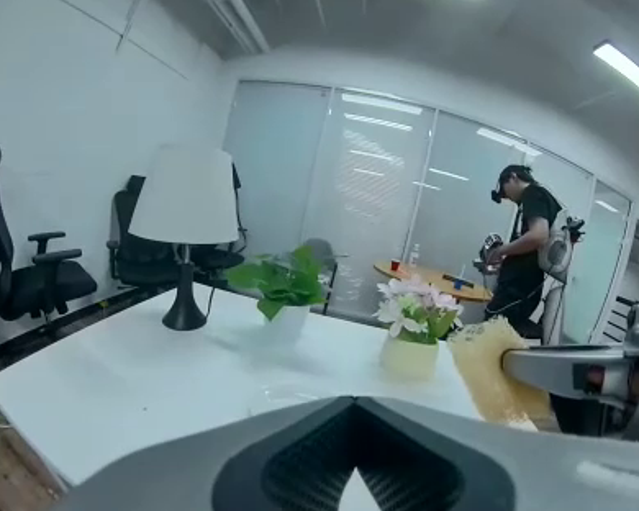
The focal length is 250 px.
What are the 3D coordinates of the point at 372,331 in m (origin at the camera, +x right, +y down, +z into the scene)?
(0.141, 0.205, 0.630)

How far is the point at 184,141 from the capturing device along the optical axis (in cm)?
216.9

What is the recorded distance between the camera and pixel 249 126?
98.65 inches

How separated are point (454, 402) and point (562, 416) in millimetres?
290

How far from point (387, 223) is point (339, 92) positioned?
1.421 m

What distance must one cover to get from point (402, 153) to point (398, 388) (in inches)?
91.00

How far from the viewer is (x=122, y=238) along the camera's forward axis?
1653 millimetres

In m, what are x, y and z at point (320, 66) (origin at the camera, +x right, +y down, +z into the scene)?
(-0.035, -1.957, 2.244)

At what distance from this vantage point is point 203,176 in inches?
16.35

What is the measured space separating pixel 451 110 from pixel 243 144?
2149mm

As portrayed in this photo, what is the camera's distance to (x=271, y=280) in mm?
484

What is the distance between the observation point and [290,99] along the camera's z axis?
238.0cm

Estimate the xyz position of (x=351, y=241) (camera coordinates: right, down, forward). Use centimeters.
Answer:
(31.3, -14.0, 242.3)

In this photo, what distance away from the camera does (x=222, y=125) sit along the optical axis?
2509 millimetres

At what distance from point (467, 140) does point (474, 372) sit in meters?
2.624

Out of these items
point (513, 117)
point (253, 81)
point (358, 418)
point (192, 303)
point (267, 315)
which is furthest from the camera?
point (253, 81)

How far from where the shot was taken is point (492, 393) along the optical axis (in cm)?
16.7

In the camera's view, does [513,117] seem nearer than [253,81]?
Yes

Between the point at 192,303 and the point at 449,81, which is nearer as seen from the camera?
the point at 192,303

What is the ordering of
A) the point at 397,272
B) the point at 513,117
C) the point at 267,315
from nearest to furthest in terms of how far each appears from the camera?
the point at 267,315 → the point at 397,272 → the point at 513,117

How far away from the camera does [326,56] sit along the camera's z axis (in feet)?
7.257

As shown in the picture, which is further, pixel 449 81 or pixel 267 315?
pixel 449 81

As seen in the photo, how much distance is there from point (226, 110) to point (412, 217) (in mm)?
2284
